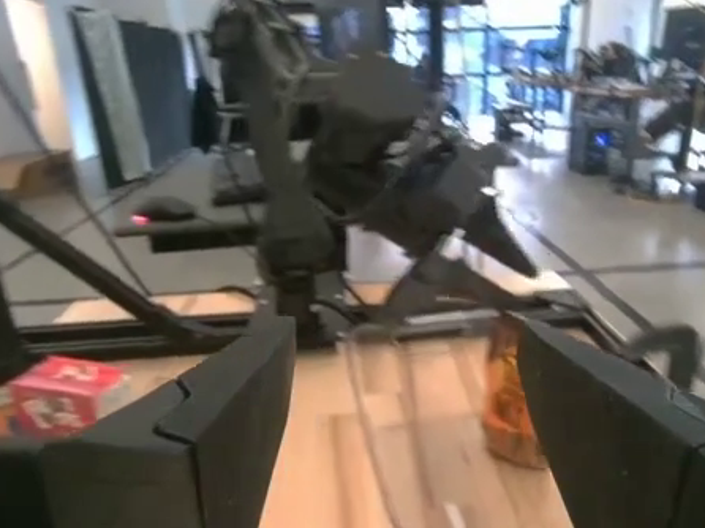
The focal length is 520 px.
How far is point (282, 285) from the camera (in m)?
0.62
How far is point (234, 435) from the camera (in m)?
0.07
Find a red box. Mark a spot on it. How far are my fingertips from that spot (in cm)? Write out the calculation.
Where the fingertips would meet: pixel (419, 336), depth ≈ 10.9 cm
Red box: pixel (68, 391), depth ≈ 36.8 cm
Forward = object depth - fingertip depth = 36.8 - 10.9 = 25.9 cm
Right of the fingertips ≈ -22.7 cm
Down from the fingertips ≈ 8.4 cm
Straight-line distance = sqrt(forward^2 + right^2 + down^2) = sqrt(25.9^2 + (-22.7)^2 + 8.4^2) = 35.4 cm
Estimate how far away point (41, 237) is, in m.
0.57
